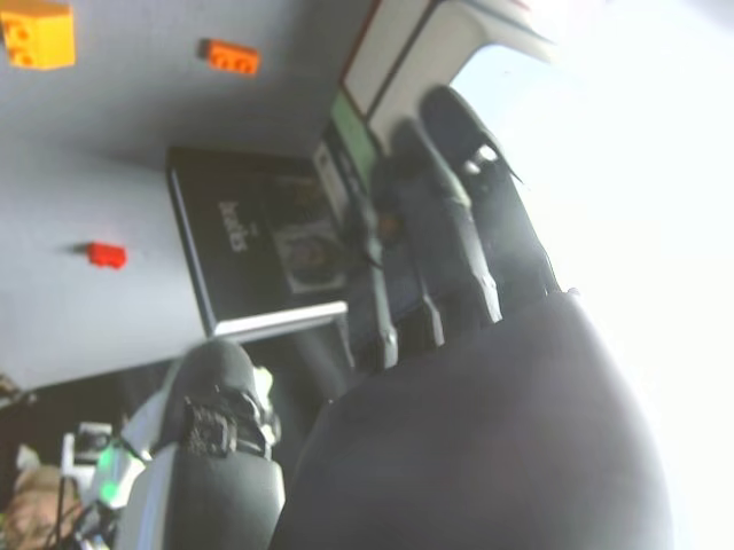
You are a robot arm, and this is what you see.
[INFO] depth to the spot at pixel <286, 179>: 36.0 centimeters.
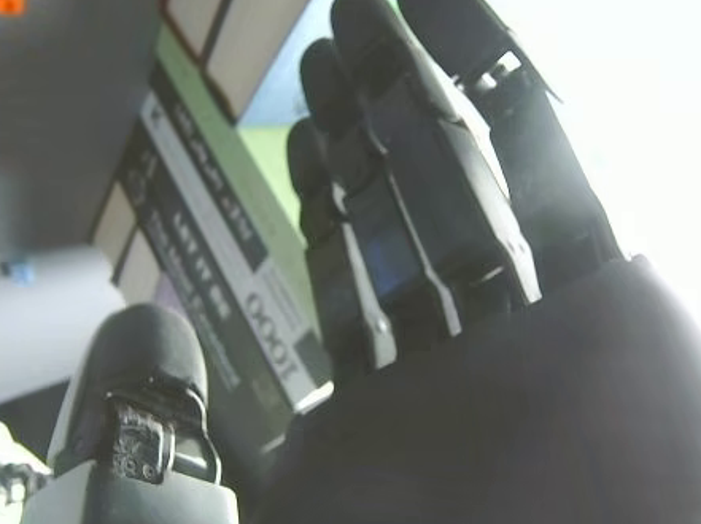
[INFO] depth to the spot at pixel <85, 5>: 28.4 centimeters.
